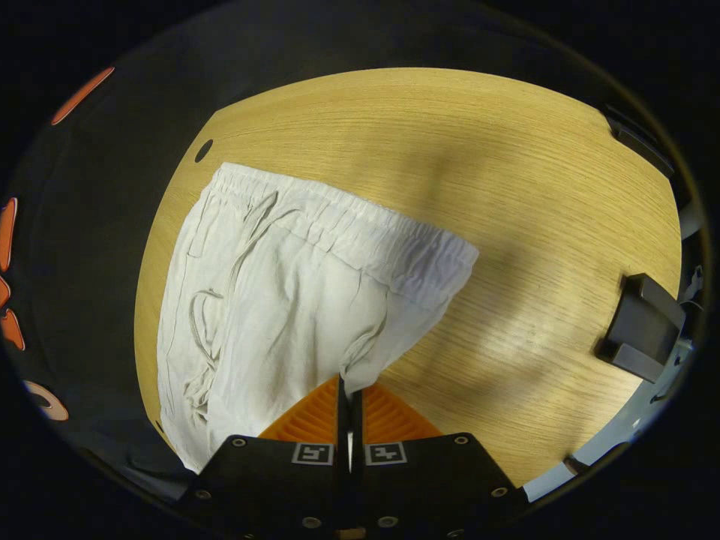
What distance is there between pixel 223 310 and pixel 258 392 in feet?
0.308

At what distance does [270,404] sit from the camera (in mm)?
144

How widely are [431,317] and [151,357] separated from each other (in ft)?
1.709

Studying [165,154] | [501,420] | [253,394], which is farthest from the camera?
[165,154]

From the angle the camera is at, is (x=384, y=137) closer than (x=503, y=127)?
No

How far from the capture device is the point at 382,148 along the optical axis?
0.163 meters

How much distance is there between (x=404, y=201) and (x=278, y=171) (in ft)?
0.454

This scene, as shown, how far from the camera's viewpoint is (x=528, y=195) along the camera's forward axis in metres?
0.112

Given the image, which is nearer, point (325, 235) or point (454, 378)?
point (454, 378)

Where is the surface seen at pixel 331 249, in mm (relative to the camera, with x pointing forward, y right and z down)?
(157, -19, -16)

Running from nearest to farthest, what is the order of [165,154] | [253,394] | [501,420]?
1. [501,420]
2. [253,394]
3. [165,154]

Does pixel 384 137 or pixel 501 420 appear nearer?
pixel 501 420

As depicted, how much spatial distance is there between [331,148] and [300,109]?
0.377 feet

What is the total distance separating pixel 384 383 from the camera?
0.134 metres

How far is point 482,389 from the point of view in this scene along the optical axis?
0.351ft

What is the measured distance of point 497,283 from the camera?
115mm

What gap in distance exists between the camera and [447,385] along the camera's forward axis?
11.7cm

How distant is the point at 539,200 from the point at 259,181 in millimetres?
235

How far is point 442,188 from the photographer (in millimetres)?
138

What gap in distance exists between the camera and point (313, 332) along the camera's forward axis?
148mm

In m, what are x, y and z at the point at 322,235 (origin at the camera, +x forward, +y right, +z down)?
(0.162, -0.025, -0.027)

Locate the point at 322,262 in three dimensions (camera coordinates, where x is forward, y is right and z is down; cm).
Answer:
(15.8, -2.5, -0.6)

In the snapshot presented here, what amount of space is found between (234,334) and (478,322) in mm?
183
